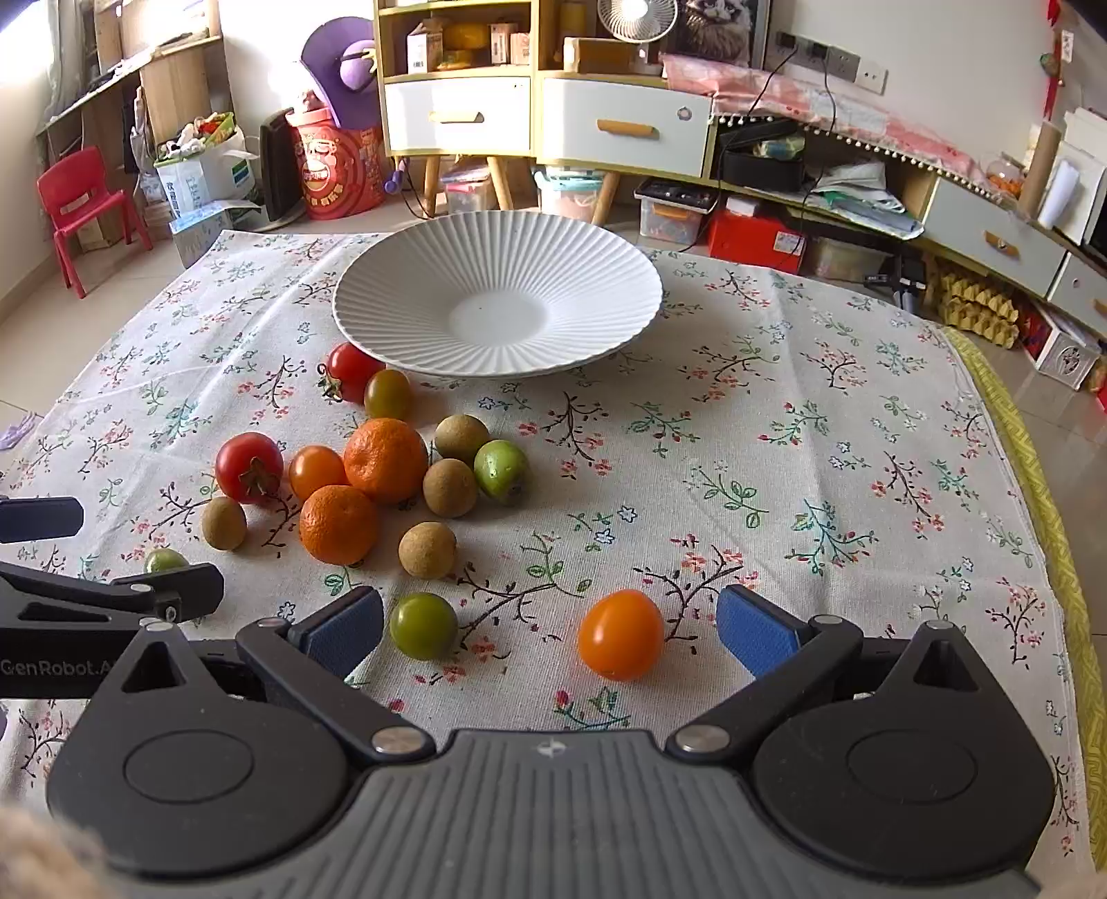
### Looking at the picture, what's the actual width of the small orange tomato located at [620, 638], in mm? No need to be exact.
33

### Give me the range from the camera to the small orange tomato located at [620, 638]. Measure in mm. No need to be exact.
174

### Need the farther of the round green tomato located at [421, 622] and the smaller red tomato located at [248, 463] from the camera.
smaller red tomato

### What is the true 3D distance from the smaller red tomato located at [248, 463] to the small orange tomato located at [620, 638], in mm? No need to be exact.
189

